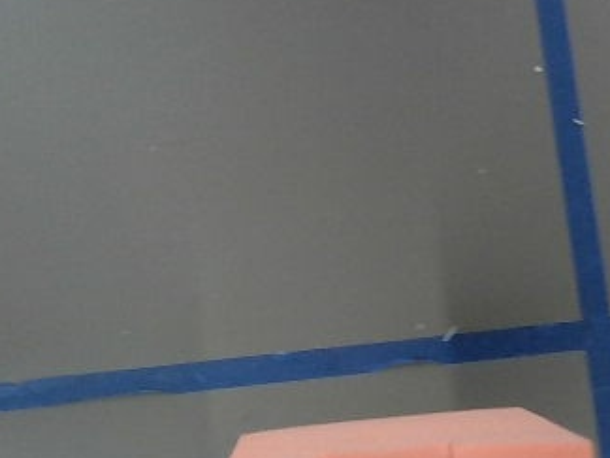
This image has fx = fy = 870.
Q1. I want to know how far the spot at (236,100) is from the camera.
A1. About 0.304 metres.

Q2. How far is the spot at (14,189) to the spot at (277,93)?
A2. That's roughly 0.095 metres.

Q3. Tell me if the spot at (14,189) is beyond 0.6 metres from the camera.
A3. no

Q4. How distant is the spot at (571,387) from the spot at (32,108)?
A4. It comes to 0.205 metres.

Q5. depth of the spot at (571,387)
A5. Roughly 0.284 metres.

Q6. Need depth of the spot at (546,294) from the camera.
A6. Roughly 0.289 metres from the viewpoint.

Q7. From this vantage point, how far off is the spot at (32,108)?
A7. It's 0.308 metres away.

